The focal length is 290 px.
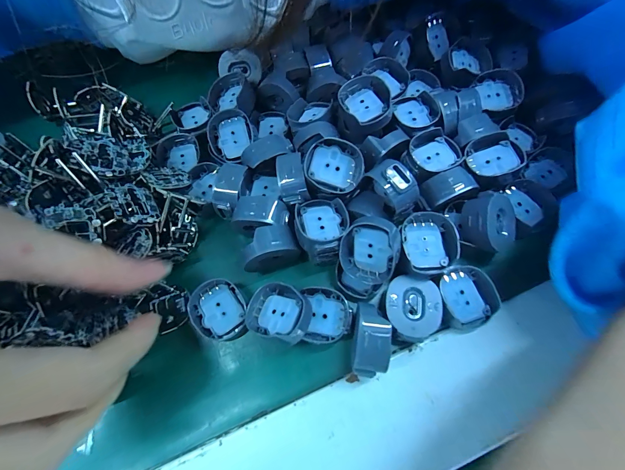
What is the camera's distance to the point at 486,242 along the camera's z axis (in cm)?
13.8

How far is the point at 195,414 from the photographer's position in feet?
0.430

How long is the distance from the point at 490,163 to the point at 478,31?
90 mm

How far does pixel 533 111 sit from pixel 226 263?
0.645 ft

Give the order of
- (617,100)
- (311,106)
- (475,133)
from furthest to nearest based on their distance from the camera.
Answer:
(311,106) > (475,133) > (617,100)

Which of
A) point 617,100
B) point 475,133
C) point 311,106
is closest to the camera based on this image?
point 617,100

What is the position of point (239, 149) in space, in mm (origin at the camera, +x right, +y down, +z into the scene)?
(-41, -49, 166)

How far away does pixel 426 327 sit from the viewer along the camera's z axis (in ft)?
0.421

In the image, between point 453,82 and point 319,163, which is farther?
point 453,82

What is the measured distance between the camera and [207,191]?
16.8cm

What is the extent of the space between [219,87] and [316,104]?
0.062 m

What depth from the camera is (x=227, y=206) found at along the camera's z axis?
148 millimetres

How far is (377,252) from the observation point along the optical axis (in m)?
0.131

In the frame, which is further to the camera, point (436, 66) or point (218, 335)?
point (436, 66)

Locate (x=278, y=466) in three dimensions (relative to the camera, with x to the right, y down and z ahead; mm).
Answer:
(-14, 97, 122)

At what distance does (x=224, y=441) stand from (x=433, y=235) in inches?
5.15

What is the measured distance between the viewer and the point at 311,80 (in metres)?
0.181

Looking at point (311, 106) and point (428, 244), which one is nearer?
point (428, 244)

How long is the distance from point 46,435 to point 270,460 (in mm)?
80

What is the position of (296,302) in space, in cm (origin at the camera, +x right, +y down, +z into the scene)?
(-0.7, 3.0, 13.1)

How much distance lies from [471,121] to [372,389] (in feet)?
0.479

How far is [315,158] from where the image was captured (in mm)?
142

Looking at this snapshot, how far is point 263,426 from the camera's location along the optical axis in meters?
0.129
